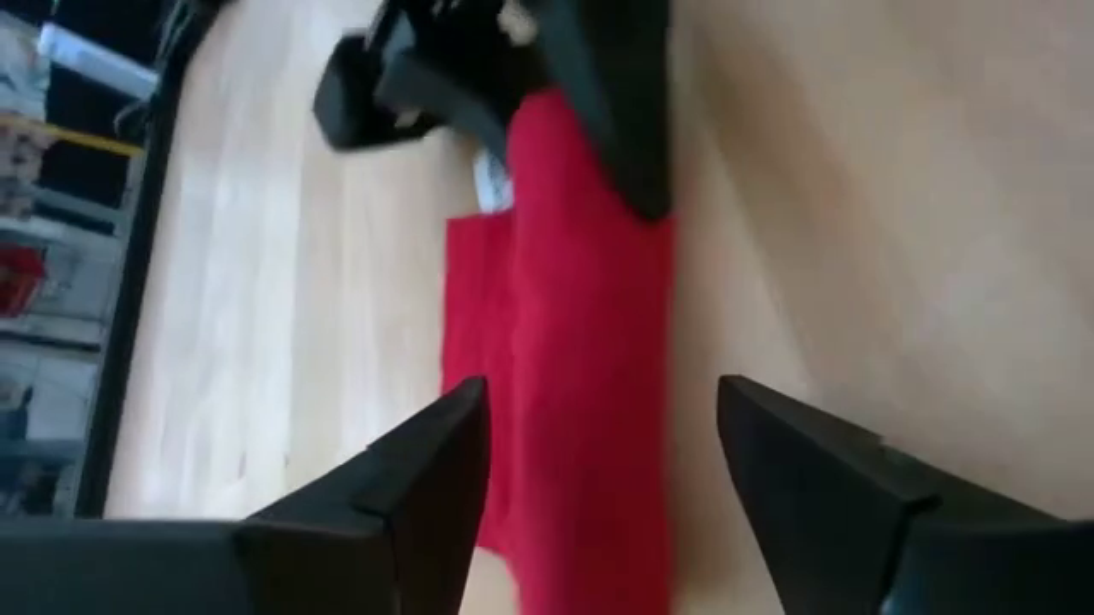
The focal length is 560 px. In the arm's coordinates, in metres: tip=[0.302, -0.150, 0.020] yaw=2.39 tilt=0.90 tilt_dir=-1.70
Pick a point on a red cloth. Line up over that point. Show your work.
Red cloth: pixel (559, 263)
Where the gripper would land: (668, 426)
Offset right in the picture ≈ -0.016 m
Offset up in the picture ≈ 0.039 m
Picture right, in the arm's axes = (cos(yaw), sin(yaw)) = (cos(2.39), sin(2.39)) = (-0.731, 0.683)
Picture up, in the arm's axes = (-sin(yaw), cos(yaw)) = (-0.683, -0.731)
Move = offset right × picture right + offset up × picture up = -0.016 × (-0.731, 0.683) + 0.039 × (-0.683, -0.731) = (-0.015, -0.039) m
New position = tip + move = (0.302, -0.150) + (-0.015, -0.039) = (0.287, -0.189) m
Distance to move = √((-0.015)² + (-0.039)²) = 0.042 m
Lined up already (within 0.02 m)? 0.042 ≥ 0.02, so no
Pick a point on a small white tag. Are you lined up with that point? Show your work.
Small white tag: pixel (491, 197)
Where the gripper would land: (668, 426)
Offset right in the picture ≈ -0.068 m
Offset up in the picture ≈ 0.091 m
Picture right, in the arm's axes = (cos(yaw), sin(yaw)) = (cos(2.39), sin(2.39)) = (-0.731, 0.683)
Picture up, in the arm's axes = (-sin(yaw), cos(yaw)) = (-0.683, -0.731)
Move = offset right × picture right + offset up × picture up = -0.068 × (-0.731, 0.683) + 0.091 × (-0.683, -0.731) = (-0.012, -0.113) m
New position = tip + move = (0.302, -0.150) + (-0.012, -0.113) = (0.290, -0.263) m
Distance to move = √((-0.012)² + (-0.113)²) = 0.114 m
Lined up (within 0.02 m)? 0.114 ≥ 0.02, so no
